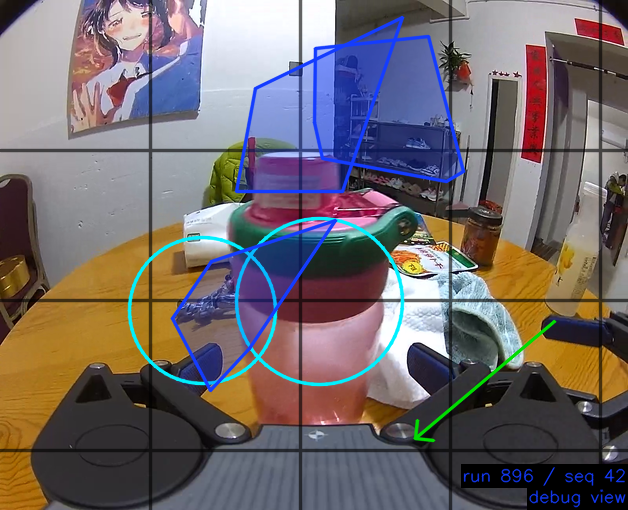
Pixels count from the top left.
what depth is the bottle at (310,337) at approximately 0.3 feet
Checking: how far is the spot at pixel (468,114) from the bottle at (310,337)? approximately 9.6 feet
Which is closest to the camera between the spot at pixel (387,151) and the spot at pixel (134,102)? the spot at pixel (134,102)
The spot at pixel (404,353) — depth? approximately 0.7 feet
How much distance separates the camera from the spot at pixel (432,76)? approximately 7.4 feet
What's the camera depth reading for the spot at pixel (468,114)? approximately 7.0 feet
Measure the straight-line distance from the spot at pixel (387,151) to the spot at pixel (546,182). approximately 5.9 feet
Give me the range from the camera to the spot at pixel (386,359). approximately 0.7 feet
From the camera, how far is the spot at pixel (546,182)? approximately 6.7 feet
